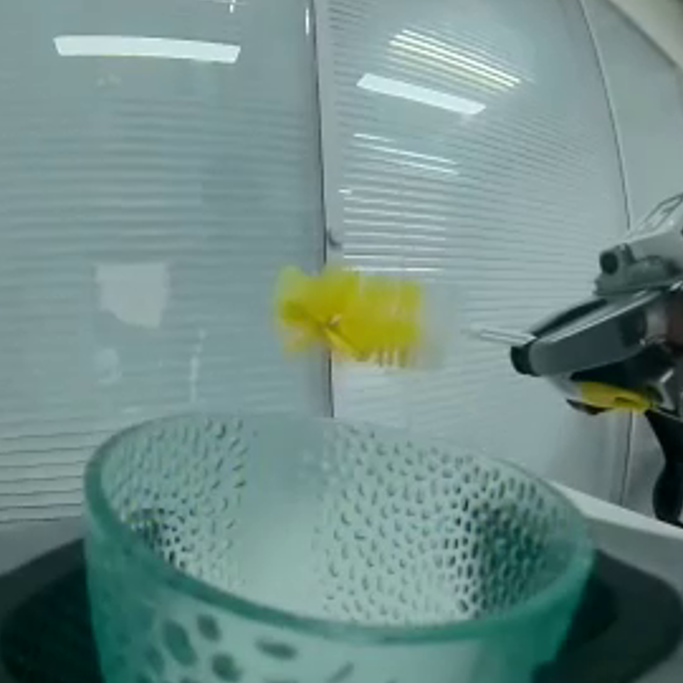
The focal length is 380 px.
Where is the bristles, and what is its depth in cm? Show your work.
Pixel: (347, 312)
Opposite edges: (277, 305), (422, 324)
Apparent span = sqrt((422 - 277)^2 + (324 - 305)^2) = 146 px
Real span: about 9.0 cm
Distance = focal length * real span / apparent span = 380 * 9.0 / 146 = 23.4 cm
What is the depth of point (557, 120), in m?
0.932
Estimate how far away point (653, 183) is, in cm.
115.9
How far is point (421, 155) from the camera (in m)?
0.736
